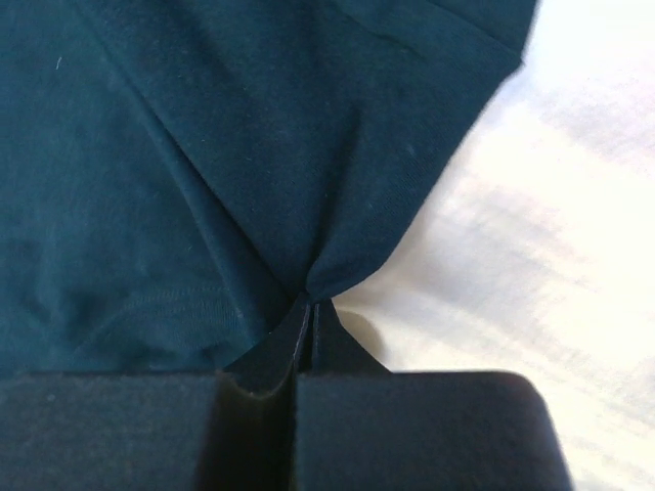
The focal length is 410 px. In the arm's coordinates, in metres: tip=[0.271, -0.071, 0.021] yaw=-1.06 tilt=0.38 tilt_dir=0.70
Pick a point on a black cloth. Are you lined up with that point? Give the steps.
Black cloth: pixel (215, 161)
Going straight down, the gripper lands at: (316, 294)
Error right in the image ≈ -0.032 m
Error up in the image ≈ 0.051 m
Image right, in the arm's axes = (cos(yaw), sin(yaw)) = (cos(-1.06), sin(-1.06)) = (0.489, -0.872)
Image up, in the arm's axes = (-sin(yaw), cos(yaw)) = (0.872, 0.489)
Move = error right × image right + error up × image up = -0.032 × (0.489, -0.872) + 0.051 × (0.872, 0.489) = (0.029, 0.053) m
New position = tip + move = (0.271, -0.071) + (0.029, 0.053) = (0.300, -0.018) m
Distance to move = √(0.029² + 0.053²) = 0.060 m
Lined up (within 0.02 m)? 0.060 ≥ 0.02, so no
